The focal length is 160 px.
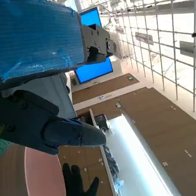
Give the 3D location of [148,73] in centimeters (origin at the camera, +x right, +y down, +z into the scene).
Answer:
(153.5, -74.9, 495.2)

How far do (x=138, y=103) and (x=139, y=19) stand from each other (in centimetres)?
242.6

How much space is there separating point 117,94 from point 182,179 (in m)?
2.659

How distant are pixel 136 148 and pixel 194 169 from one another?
891 mm

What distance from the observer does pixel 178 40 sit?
3.469 metres

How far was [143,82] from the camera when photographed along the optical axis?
4.683 meters

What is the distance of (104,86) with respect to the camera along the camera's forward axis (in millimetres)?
5109

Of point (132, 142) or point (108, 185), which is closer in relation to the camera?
point (108, 185)

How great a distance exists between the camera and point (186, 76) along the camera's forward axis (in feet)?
12.010

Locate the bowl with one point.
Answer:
[27, 171]

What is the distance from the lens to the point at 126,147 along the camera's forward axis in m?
2.900

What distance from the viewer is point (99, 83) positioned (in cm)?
535.9

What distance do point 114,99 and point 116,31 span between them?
101.23 inches

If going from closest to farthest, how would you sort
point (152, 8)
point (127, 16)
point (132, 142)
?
point (132, 142) → point (152, 8) → point (127, 16)

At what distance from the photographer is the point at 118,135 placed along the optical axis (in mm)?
3201

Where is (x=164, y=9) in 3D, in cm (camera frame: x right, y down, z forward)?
(138.6, -184.5, 342.4)

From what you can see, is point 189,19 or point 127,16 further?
point 127,16

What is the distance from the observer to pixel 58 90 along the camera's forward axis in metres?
1.128
